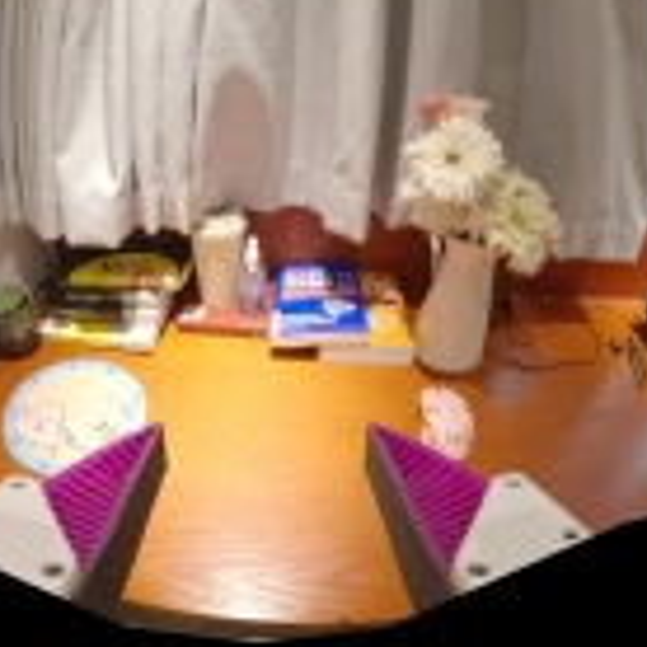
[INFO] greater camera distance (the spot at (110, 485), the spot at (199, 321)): the spot at (199, 321)
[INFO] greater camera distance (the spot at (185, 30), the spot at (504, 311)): the spot at (504, 311)
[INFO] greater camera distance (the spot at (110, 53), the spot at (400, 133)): the spot at (400, 133)
